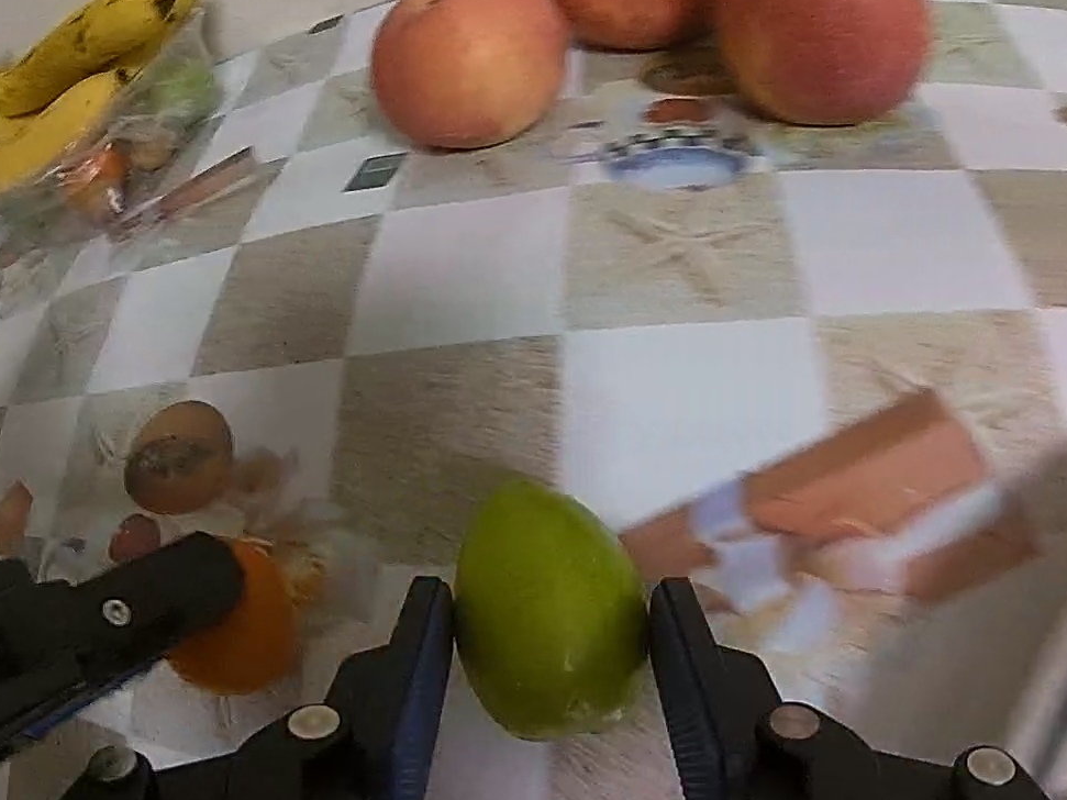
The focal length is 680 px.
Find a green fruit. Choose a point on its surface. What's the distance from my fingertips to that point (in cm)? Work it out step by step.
Where the fingertips would meet: at (550, 609), depth ≈ 12.9 cm
Green fruit: at (549, 602), depth ≈ 11.5 cm
Forward = object depth - fingertip depth = 11.5 - 12.9 = -1.4 cm
Right of the fingertips ≈ 0.0 cm
Down from the fingertips ≈ -0.5 cm
Distance = √(forward² + right² + down²) = √((-1.4)² + 0.0² + (-0.5)²) = 1.5 cm
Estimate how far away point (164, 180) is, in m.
0.300
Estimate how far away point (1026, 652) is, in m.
0.119
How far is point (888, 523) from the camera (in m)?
0.140
